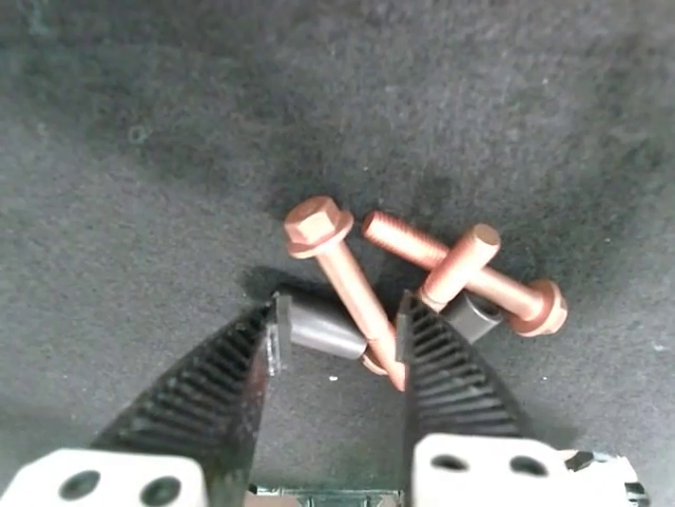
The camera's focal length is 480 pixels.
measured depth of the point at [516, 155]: 0.119 meters
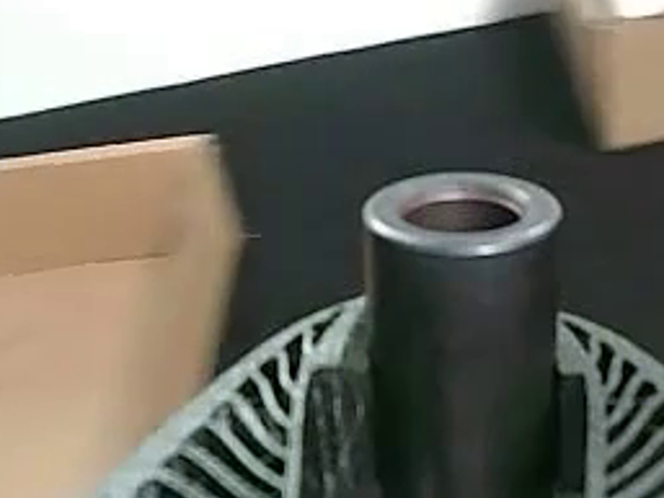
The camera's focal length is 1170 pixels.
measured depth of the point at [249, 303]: 0.385 meters
